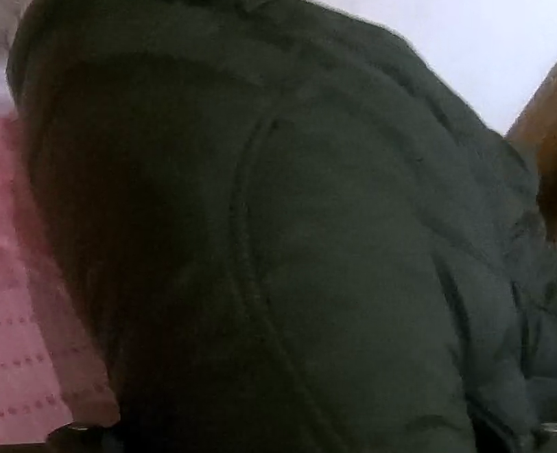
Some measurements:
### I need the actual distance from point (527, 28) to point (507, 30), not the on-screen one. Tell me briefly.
The Euclidean distance from point (527, 28) to point (507, 30) measures 57 mm.

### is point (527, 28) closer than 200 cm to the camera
Yes.

